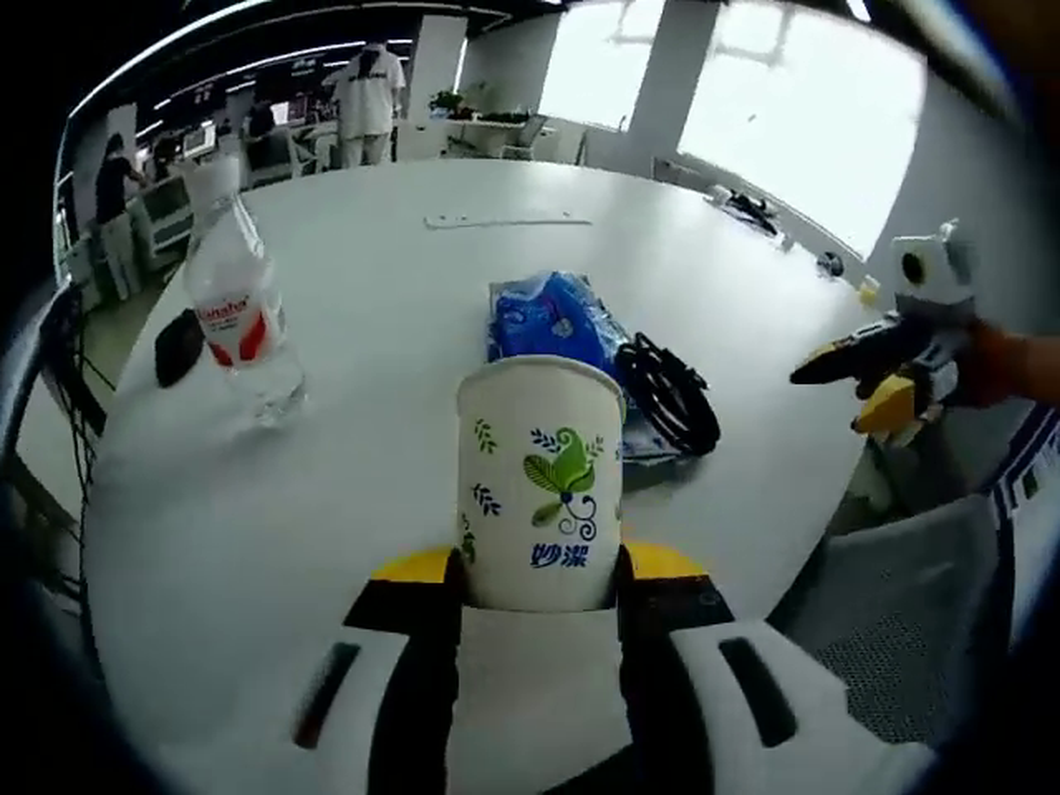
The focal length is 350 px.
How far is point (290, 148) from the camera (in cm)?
144.4
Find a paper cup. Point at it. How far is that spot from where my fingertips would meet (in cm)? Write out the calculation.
Where the fingertips would meet: pixel (532, 528), depth ≈ 12.4 cm
Paper cup: pixel (539, 481), depth ≈ 9.7 cm
Ahead = object depth - fingertip depth = 9.7 - 12.4 = -2.7 cm
Right of the fingertips ≈ 0.3 cm
Down from the fingertips ≈ -2.6 cm
Straight-line distance = sqrt(ahead^2 + right^2 + down^2) = sqrt((-2.7)^2 + 0.3^2 + (-2.6)^2) = 3.8 cm
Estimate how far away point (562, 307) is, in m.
0.28
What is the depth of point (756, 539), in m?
0.20
